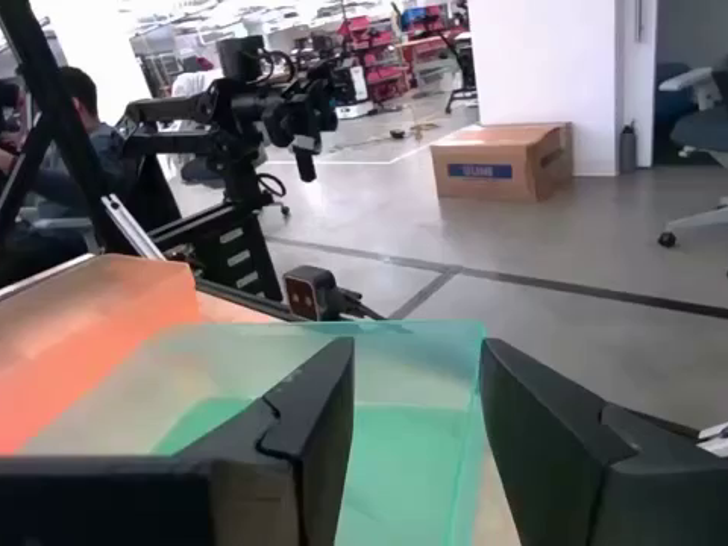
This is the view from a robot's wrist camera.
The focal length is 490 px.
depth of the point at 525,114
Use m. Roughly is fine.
I'd estimate 3.4 m.
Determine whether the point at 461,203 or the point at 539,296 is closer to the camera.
Closer: the point at 539,296
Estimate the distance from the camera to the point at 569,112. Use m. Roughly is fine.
Its depth is about 3.2 m.
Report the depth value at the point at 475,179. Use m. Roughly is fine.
Estimated at 3.3 m.
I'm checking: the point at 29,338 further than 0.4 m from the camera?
yep
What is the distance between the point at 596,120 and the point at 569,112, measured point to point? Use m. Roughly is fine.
0.2 m or so.
